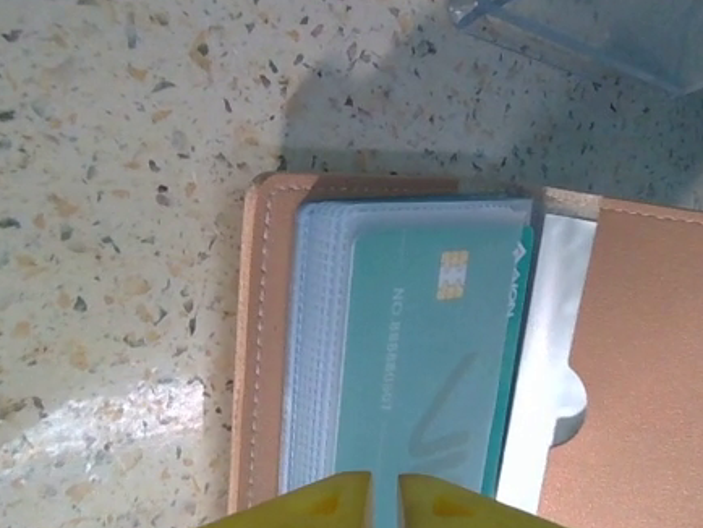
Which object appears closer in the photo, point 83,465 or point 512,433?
point 83,465

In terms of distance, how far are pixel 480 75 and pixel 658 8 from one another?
4.7cm

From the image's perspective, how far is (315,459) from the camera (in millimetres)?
131

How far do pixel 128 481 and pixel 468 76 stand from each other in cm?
11.5

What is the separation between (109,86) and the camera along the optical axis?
4.00 inches

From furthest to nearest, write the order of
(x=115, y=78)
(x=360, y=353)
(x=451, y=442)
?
1. (x=451, y=442)
2. (x=360, y=353)
3. (x=115, y=78)

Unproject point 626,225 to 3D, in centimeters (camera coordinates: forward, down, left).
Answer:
(15.0, -0.9, -6.7)

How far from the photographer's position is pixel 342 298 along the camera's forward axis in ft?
0.396

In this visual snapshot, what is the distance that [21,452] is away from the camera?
4.13 inches

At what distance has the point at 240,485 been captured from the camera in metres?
0.134

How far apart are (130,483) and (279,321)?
41mm

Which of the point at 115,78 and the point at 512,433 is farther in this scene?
the point at 512,433

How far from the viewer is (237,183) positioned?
4.69 inches

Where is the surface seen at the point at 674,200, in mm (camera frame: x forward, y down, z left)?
(230, -24, -121)

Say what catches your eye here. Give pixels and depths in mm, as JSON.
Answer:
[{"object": "card holder", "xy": [700, 389], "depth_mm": 143}]

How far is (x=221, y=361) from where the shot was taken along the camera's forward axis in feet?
0.409

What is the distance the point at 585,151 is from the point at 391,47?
0.082 m

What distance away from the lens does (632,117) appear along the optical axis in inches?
7.85
